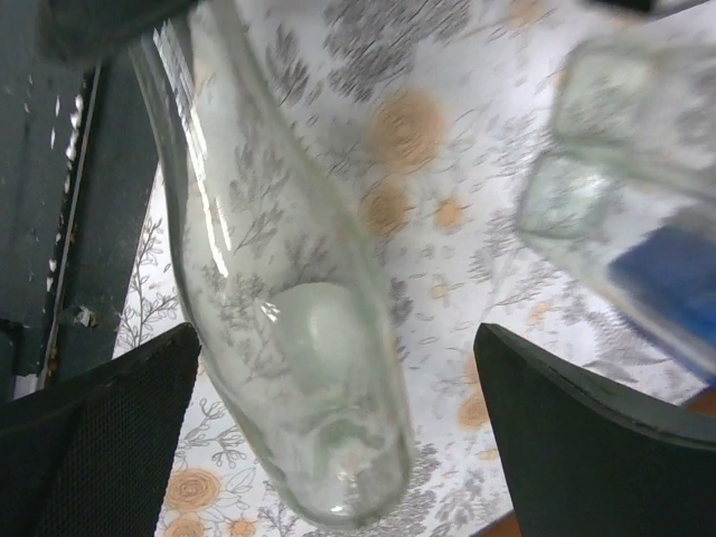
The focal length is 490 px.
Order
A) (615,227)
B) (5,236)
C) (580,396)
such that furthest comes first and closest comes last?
1. (615,227)
2. (5,236)
3. (580,396)

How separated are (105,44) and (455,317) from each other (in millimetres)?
242

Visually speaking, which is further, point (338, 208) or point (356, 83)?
point (338, 208)

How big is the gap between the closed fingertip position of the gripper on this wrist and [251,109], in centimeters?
12.6

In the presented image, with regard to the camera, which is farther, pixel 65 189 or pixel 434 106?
pixel 434 106

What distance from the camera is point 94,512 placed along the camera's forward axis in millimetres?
85

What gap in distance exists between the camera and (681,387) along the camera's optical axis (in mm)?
395

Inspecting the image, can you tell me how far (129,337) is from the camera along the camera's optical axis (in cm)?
25.4

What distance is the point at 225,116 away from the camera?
219mm

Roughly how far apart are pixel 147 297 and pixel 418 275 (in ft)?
0.492

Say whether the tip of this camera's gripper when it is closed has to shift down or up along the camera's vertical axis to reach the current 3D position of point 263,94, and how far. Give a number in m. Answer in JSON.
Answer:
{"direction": "up", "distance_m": 0.100}

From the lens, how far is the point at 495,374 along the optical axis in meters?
0.133

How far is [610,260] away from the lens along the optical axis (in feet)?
1.038

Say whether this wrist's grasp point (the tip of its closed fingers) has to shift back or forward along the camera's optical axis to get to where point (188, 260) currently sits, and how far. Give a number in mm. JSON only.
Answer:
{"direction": "forward", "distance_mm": 92}

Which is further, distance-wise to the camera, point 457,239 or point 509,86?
point 457,239

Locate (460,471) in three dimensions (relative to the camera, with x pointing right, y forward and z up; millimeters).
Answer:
(79, 373, -157)

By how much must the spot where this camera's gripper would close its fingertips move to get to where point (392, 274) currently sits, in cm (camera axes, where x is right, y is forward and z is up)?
(2.5, 13.1, 1.6)

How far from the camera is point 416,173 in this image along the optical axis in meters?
0.257

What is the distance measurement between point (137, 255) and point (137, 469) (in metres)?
0.156

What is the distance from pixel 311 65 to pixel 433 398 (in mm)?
225

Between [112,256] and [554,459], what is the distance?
22.5cm

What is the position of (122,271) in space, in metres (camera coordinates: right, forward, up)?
(-0.122, 0.246, -0.001)

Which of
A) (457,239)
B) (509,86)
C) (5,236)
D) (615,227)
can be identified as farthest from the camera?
(615,227)

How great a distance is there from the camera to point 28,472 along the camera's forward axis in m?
0.067

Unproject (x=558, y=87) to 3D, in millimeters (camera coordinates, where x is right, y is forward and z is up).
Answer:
(105, 257, 95)

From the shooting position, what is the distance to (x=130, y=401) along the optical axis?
0.100 metres

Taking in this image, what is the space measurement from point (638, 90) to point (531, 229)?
0.093 m
